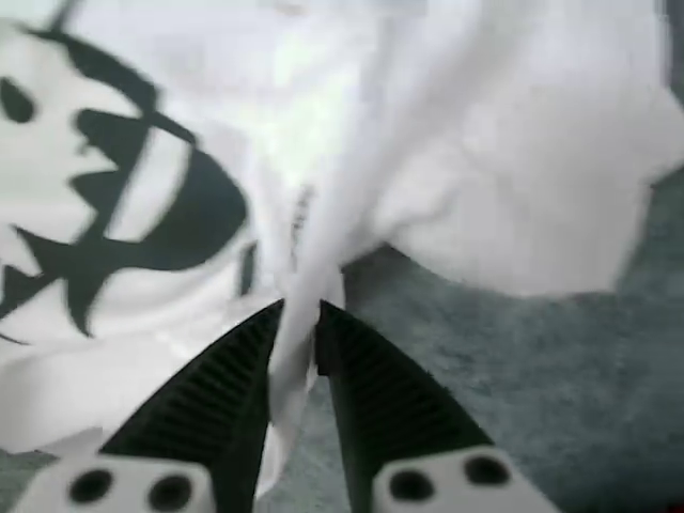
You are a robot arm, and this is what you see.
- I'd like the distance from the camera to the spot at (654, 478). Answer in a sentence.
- Its depth is about 20.5 cm.
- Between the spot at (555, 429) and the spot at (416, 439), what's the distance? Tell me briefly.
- Looks like 13.2 cm.
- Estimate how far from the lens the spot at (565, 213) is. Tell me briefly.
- Looks like 13.9 cm.
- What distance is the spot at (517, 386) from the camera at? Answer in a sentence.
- The camera is 17.8 cm from the spot at (517, 386).
